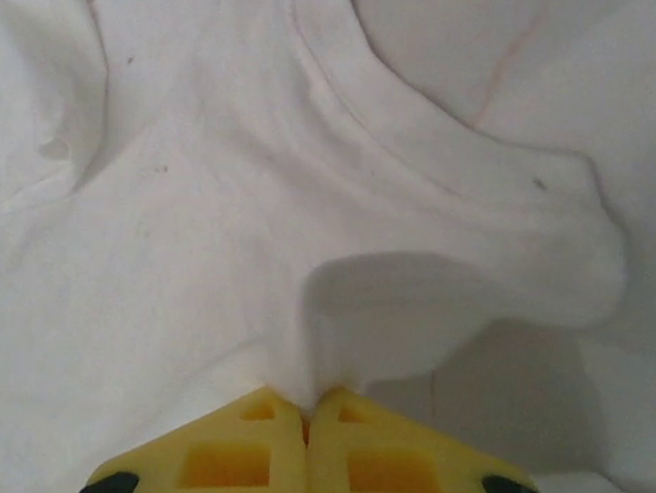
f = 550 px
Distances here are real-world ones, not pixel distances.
<question>How far apart, point to point, are pixel x=28, y=182 and pixel x=218, y=328?</question>
<answer>17.3 centimeters</answer>
<question>Is pixel x=218, y=328 nearer the camera than pixel x=257, y=423 is?</question>
<answer>no</answer>
<question>Depth to pixel x=28, y=182, please.</question>
<answer>33.3 centimeters</answer>
